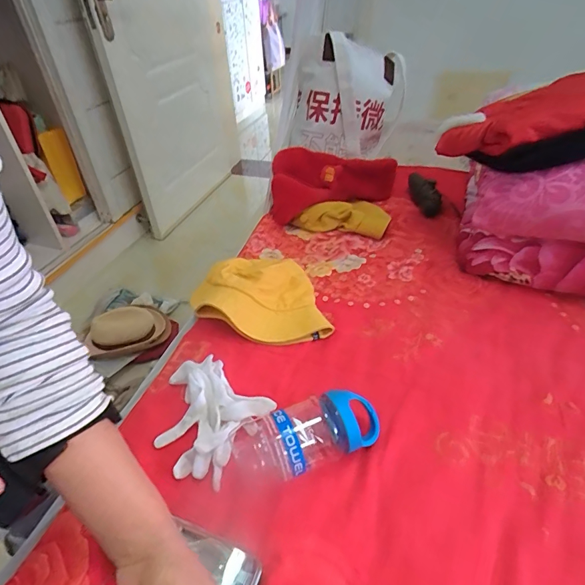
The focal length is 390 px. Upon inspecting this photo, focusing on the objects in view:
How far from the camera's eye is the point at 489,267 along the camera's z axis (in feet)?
2.18

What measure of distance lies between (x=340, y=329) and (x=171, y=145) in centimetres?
139.7

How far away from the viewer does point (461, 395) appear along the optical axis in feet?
1.70

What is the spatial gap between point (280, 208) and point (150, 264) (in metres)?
1.18

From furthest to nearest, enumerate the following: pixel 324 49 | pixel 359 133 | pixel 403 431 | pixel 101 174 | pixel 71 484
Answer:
pixel 101 174 > pixel 359 133 > pixel 324 49 > pixel 403 431 > pixel 71 484

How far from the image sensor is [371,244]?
76.6 centimetres

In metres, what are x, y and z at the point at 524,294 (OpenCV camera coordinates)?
(0.382, 0.003, 0.647)

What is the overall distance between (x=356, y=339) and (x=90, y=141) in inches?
54.49

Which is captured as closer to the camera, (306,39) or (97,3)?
(306,39)

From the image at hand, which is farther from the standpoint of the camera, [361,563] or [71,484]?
[361,563]

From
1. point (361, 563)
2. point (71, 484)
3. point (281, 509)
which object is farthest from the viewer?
point (281, 509)

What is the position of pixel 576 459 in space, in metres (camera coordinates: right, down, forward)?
(0.330, 0.194, 0.457)

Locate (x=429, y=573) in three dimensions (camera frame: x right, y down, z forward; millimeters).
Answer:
(133, 272, 381)

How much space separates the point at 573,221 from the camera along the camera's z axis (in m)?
0.58

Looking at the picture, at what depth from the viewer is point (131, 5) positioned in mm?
1329

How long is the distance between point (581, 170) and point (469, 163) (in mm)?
380

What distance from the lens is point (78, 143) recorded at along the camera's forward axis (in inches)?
59.03

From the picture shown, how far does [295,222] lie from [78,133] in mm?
1126

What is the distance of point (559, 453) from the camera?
18.23 inches

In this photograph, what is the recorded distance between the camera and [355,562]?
392 mm

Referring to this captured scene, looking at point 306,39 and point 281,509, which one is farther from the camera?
point 306,39

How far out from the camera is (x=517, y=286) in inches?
25.84
